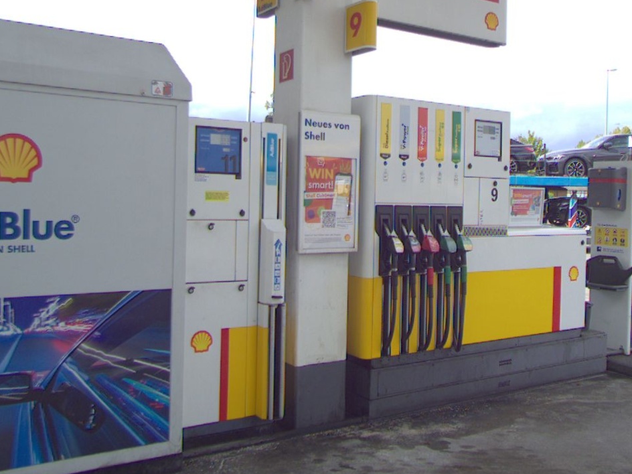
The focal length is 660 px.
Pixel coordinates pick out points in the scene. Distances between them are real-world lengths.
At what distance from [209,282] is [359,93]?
1575 millimetres

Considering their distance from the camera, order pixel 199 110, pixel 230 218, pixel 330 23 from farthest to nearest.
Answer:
pixel 330 23 → pixel 230 218 → pixel 199 110

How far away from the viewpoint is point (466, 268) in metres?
4.95

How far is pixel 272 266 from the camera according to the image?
3.98 m

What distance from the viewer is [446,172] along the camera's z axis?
15.6 feet

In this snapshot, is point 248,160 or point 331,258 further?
point 331,258

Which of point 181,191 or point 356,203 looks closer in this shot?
point 181,191

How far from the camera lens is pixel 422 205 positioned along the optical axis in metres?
4.62

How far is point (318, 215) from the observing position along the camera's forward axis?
4222 mm

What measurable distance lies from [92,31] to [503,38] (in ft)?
10.7

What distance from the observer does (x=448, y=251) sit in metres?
4.78

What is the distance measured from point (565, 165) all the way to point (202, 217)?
61.9ft

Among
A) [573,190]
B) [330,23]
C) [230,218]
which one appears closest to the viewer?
[230,218]

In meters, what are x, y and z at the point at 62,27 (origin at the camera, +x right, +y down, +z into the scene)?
(-1.28, -1.02, 3.30)

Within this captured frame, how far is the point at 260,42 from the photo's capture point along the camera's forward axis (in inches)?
157

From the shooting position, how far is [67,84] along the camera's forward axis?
10.7ft

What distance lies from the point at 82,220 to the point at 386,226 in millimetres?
2060

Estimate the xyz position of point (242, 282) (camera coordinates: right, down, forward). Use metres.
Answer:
(-0.45, 0.26, 4.01)

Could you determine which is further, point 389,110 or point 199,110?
point 389,110

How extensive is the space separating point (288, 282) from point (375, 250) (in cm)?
65

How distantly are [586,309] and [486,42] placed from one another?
2.80m

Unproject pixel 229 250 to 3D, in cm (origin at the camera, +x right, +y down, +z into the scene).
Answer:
(-51, 8, 394)

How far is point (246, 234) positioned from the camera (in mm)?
4026
